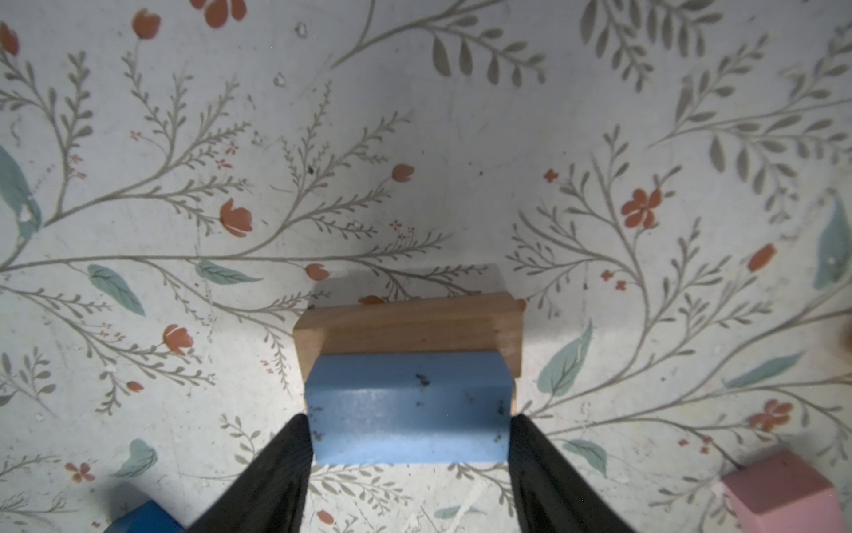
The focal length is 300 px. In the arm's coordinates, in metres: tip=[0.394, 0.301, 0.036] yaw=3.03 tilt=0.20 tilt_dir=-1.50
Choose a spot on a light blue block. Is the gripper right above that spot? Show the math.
Light blue block: at (395, 407)
Going straight down, the gripper lands at: (407, 430)
Error right in the image ≈ -0.003 m
Error up in the image ≈ 0.013 m
Image right, in the arm's axes = (cos(yaw), sin(yaw)) = (cos(3.03), sin(3.03)) = (-0.994, 0.111)
Image up, in the arm's axes = (-sin(yaw), cos(yaw)) = (-0.111, -0.994)
Move = error right × image right + error up × image up = -0.003 × (-0.994, 0.111) + 0.013 × (-0.111, -0.994) = (0.002, -0.013) m
Goal = tip + move = (0.394, 0.301) + (0.002, -0.013) = (0.396, 0.288) m
Distance to move = √(0.002² + (-0.013)²) = 0.013 m
Lined up (within 0.02 m)? 0.013 < 0.02, so yes
